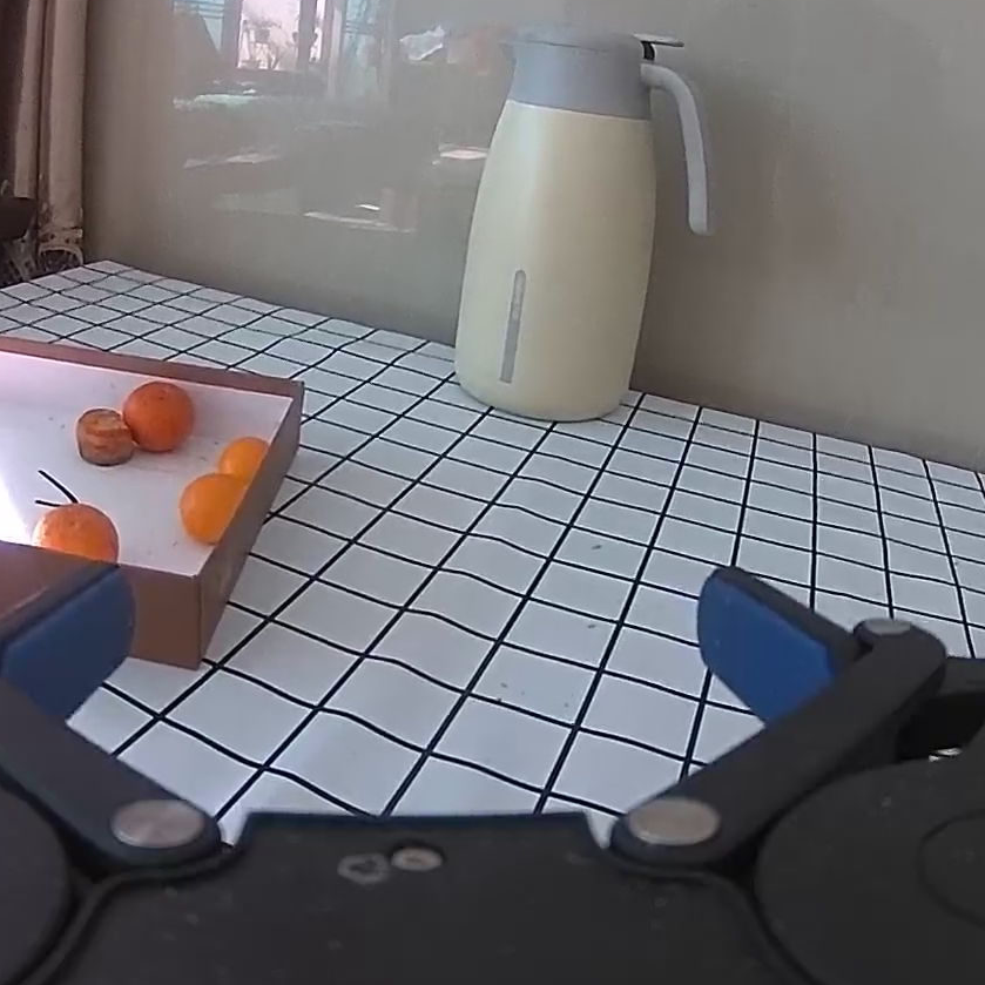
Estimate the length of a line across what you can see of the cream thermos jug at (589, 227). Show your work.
Real size ≈ 26.6 cm
Edges: (549, 418), (630, 36)
Size in pixels = √((630 − 549)² + (418 − 36)²) = 390 px
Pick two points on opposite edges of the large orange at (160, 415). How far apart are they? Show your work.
Real size ≈ 4.2 cm
Edges: (143, 384), (178, 446)
Size in pixels = √((178 − 143)² + (446 − 384)²) = 71 px
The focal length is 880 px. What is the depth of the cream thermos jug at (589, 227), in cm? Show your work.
Distance from the camera = focal length × real size ÷ size in pixels = 880 × 26.6 ÷ 390 = 60.0 cm
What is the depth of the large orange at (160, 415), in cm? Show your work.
Distance from the camera = focal length × real size ÷ size in pixels = 880 × 4.2 ÷ 71 = 52.1 cm
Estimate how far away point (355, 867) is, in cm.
5.3
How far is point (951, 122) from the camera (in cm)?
55.5
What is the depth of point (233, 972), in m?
0.04
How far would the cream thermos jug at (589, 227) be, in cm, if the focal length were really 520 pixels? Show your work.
Distance from the camera = focal length × real size ÷ size in pixels = 520 × 26.6 ÷ 390 = 35.5 cm
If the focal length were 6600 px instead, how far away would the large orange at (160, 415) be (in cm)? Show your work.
Distance from the camera = focal length × real size ÷ size in pixels = 6600 × 4.2 ÷ 71 = 390.4 cm
